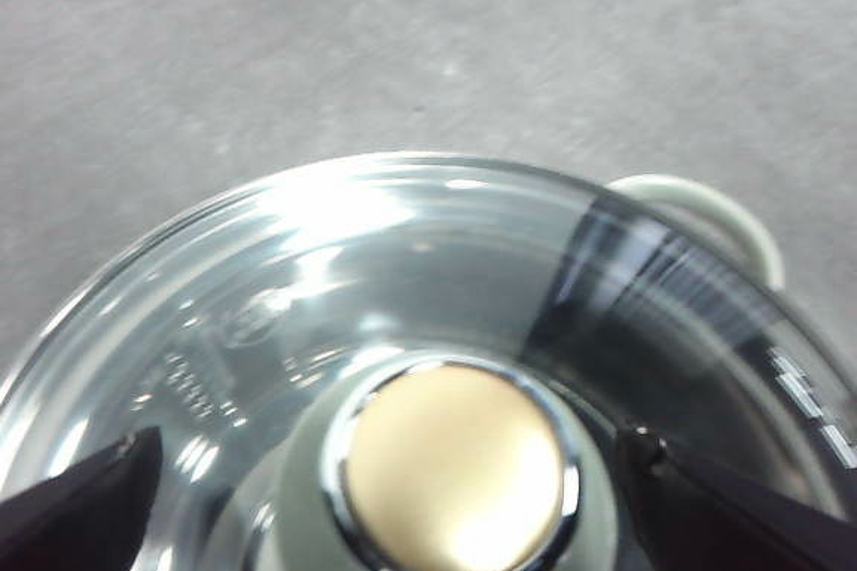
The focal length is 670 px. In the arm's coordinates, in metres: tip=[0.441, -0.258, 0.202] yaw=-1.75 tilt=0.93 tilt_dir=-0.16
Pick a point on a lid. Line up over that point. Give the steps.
Lid: pixel (323, 271)
Where the gripper would land: (391, 445)
Error right in the image ~ -0.024 m
Error up in the image ~ 0.084 m
Image right, in the arm's axes = (cos(yaw), sin(yaw)) = (cos(-1.75), sin(-1.75)) = (-0.178, -0.984)
Image up, in the arm's axes = (-sin(yaw), cos(yaw)) = (0.984, -0.178)
Move = error right * image right + error up * image up = -0.024 * (-0.178, -0.984) + 0.084 * (0.984, -0.178) = (0.087, 0.009) m
Target = tip + move = (0.441, -0.258) + (0.087, 0.009) = (0.528, -0.249) m
Distance to move = sqrt(0.087**2 + 0.009**2) = 0.087 m
Lined up already (within 0.02 m)? 0.087 >= 0.02, so no
